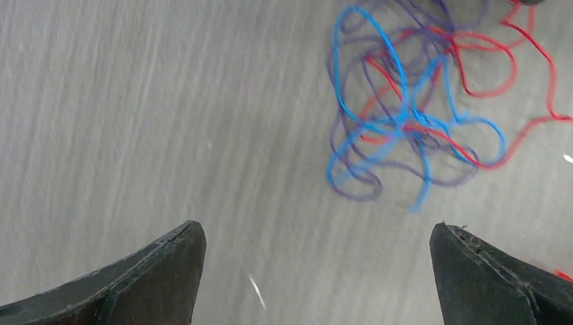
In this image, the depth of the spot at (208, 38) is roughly 30.9 cm.
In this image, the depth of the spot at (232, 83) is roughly 30.7 cm.
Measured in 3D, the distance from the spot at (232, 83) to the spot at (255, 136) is 4.1 cm.
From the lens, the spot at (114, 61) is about 32.0 cm away.
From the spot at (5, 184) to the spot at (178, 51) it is 16.6 cm.
